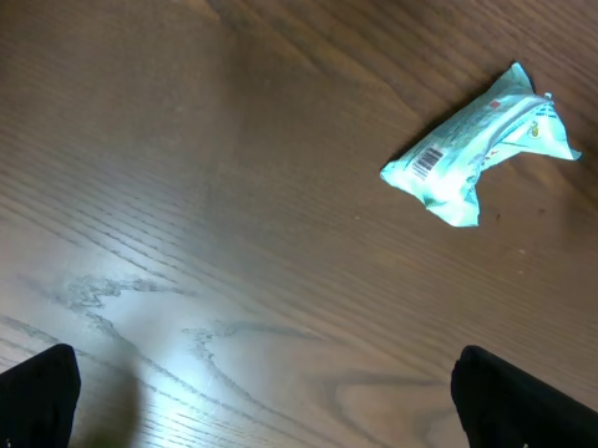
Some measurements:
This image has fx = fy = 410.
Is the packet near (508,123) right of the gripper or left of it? right
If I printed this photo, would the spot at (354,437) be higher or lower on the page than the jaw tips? lower
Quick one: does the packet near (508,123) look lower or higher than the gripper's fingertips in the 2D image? higher
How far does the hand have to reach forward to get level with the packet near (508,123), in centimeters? 19.4
